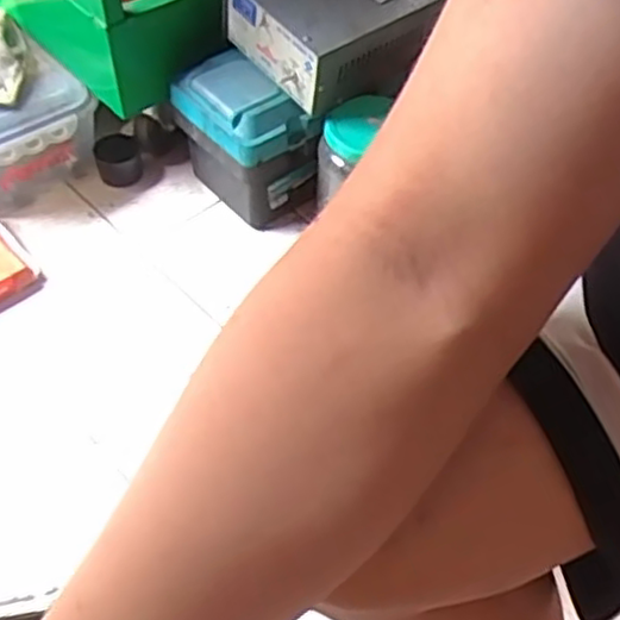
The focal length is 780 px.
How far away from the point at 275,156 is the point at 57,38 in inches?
13.88

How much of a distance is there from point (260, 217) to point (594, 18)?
0.84m

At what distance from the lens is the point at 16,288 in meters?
0.93

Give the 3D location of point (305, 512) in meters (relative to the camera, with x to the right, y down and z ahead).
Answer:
(-0.001, 0.063, 0.245)

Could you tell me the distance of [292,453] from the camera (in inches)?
9.58

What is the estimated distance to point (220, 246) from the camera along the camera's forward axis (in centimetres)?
100.0

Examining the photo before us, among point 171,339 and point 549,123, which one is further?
point 171,339

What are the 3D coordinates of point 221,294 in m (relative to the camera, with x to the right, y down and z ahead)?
(-0.107, -0.019, 0.964)

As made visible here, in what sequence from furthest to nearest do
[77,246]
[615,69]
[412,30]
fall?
[77,246] > [412,30] > [615,69]

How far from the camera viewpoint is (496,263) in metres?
0.23

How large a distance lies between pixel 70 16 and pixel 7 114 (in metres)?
0.18

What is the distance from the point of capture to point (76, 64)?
3.352ft

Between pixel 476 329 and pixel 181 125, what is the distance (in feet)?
2.68

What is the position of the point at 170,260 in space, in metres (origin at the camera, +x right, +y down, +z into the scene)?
(-0.173, -0.063, 0.983)

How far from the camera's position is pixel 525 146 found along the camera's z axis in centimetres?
20.5

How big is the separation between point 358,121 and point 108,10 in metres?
0.30

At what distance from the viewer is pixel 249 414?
0.805 ft

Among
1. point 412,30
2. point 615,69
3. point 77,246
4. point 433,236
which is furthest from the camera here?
point 77,246

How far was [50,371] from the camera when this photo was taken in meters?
0.89

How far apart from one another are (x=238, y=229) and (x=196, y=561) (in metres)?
0.80

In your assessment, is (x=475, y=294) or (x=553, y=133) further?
(x=475, y=294)

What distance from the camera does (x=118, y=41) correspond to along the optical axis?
892 mm

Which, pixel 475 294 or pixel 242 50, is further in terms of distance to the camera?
pixel 242 50
